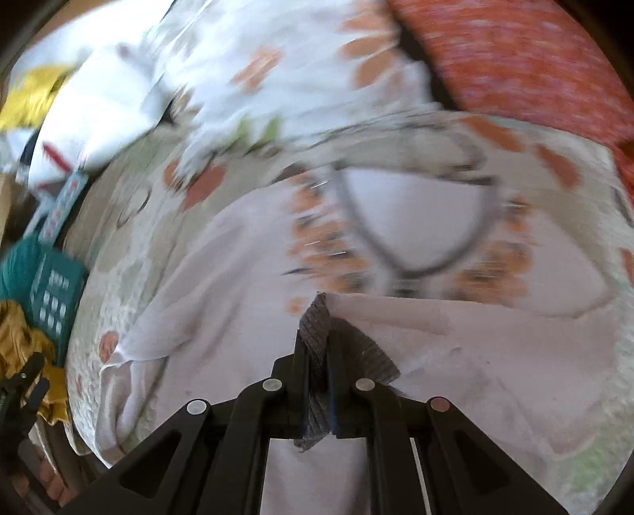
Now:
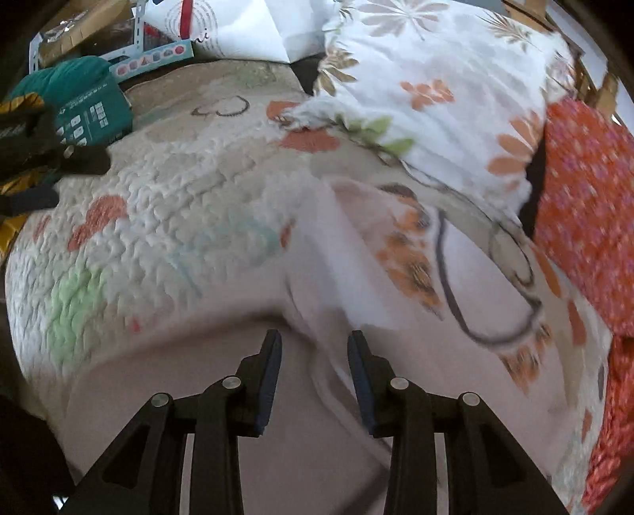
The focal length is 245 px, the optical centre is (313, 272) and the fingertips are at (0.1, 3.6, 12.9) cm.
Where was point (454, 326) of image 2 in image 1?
[389, 279]
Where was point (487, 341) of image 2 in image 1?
[437, 267]
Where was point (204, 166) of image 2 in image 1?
[144, 271]
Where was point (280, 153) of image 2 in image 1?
[188, 215]
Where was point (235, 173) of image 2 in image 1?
[167, 259]
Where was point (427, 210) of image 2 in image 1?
[320, 172]
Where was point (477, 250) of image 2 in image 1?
[387, 176]
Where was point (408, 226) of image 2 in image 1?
[303, 206]
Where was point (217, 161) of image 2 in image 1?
[150, 260]
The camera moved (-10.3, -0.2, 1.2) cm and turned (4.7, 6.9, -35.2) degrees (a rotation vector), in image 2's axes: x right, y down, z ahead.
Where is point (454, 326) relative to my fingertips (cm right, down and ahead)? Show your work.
In image 1: (389, 279)
Lens distortion: too large to triangulate
Depth by eye ≈ 18.9 cm
Right of the camera ≈ 12.7 cm
Down from the camera ≈ 4.8 cm
Offset = (right, down, depth) − fingertips = (12.7, 4.8, 18.9) − (0.1, 3.6, 12.9) = (12.6, 1.2, 6.0) cm
Between the fingers? no
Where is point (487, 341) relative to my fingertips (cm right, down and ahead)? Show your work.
In image 1: (437, 267)
Lens distortion: too large to triangulate
Depth by eye ≈ 18.3 cm
Right of the camera ≈ 16.6 cm
Down from the camera ≈ 6.6 cm
Offset = (right, down, depth) − fingertips = (16.6, 6.6, 18.3) − (0.1, 3.6, 12.9) = (16.5, 3.0, 5.4) cm
Between the fingers? no
